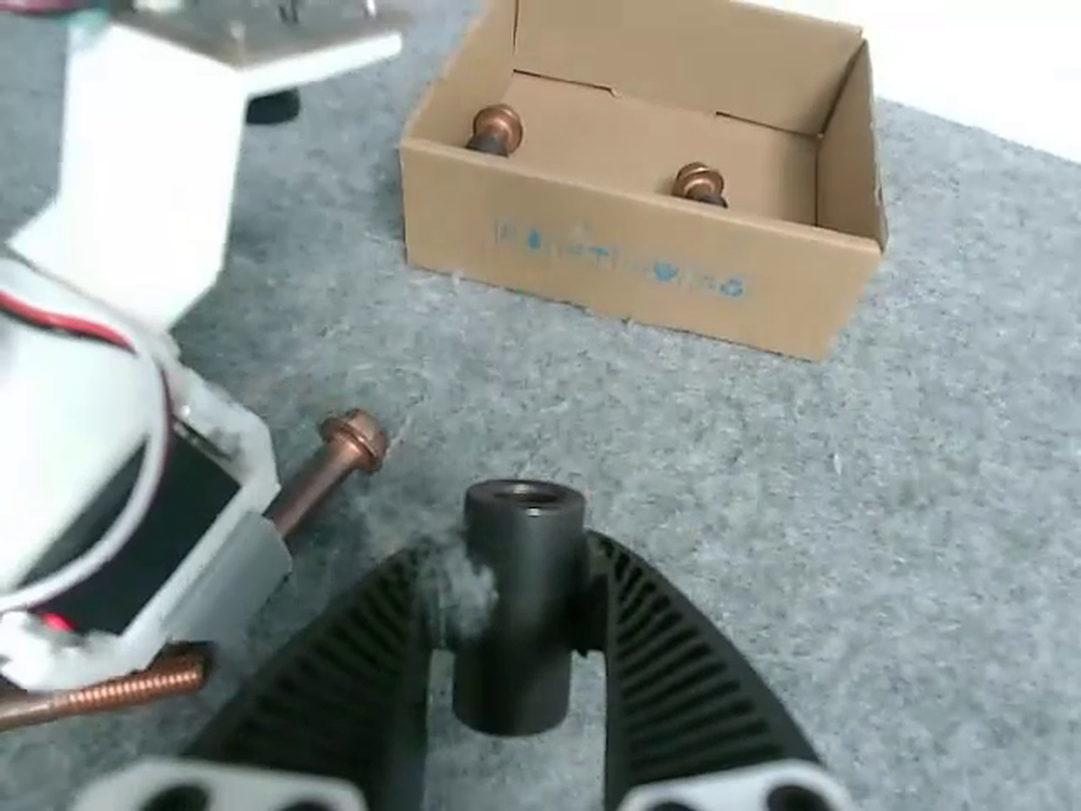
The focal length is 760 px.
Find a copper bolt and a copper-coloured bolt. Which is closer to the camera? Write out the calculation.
Copper bolt: pixel (355, 440), depth ≈ 20.4 cm
Copper-coloured bolt: pixel (497, 125), depth ≈ 29.6 cm
Comparison: 20.4 < 29.6
Answer: copper bolt
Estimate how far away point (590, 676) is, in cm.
18.9
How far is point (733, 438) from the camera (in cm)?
24.2
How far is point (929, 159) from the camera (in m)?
0.361
